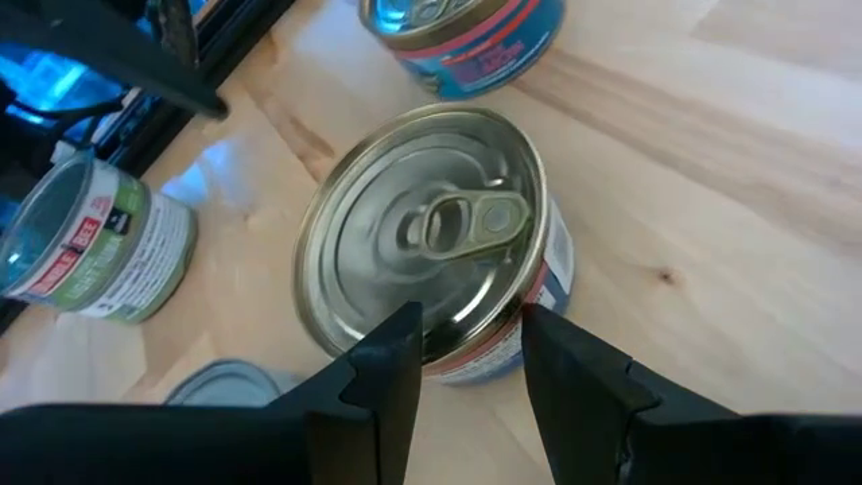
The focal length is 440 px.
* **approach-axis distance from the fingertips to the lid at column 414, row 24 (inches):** 3
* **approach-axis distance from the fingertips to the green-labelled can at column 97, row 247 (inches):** 4
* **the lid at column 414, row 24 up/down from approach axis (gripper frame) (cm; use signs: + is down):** -8
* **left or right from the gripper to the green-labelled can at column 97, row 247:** left
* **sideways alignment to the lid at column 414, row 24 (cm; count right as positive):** -2
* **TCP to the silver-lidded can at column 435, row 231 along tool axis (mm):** 16
